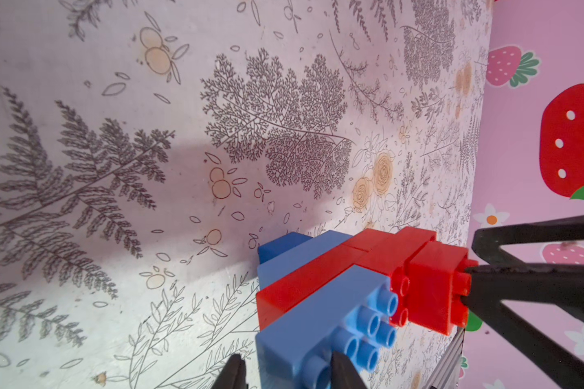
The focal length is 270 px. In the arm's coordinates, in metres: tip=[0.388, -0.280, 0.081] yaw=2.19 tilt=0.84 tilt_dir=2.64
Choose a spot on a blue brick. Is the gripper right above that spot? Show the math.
Blue brick: at (338, 320)
Spot straight below the gripper: (291, 363)
Offset right in the picture ≈ 0.011 m
Offset up in the picture ≈ 0.014 m
Picture right, in the arm's axes = (cos(yaw), sin(yaw)) = (cos(2.19), sin(2.19)) = (-0.580, 0.814)
Picture up, in the arm's axes = (-sin(yaw), cos(yaw)) = (-0.814, -0.580)
Move = offset right × picture right + offset up × picture up = 0.011 × (-0.580, 0.814) + 0.014 × (-0.814, -0.580) = (-0.018, 0.001) m
Goal = tip + move = (0.388, -0.280) + (-0.018, 0.001) = (0.370, -0.279) m
Length of the move = √((-0.018)² + 0.001²) = 0.018 m
Lined up (within 0.02 m)? 0.018 < 0.02, so yes
